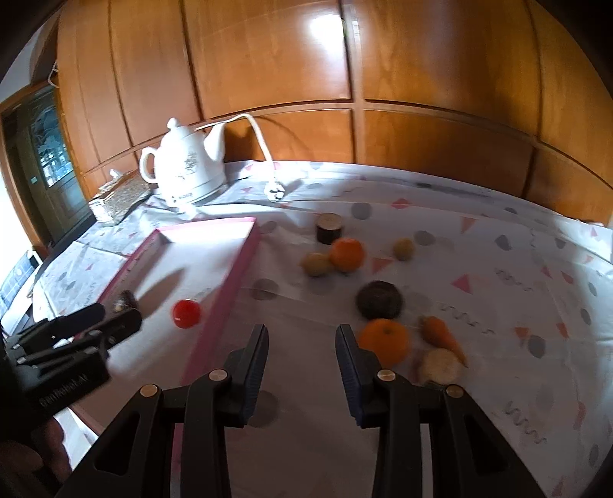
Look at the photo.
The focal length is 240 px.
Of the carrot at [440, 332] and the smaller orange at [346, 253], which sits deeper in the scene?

the smaller orange

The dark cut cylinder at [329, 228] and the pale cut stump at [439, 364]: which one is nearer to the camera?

the pale cut stump

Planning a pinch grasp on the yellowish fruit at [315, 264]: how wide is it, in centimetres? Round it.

3 centimetres

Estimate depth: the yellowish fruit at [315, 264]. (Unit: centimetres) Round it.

25 centimetres

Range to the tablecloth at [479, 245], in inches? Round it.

10 inches

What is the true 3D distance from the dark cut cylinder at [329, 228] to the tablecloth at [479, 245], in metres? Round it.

0.22 metres

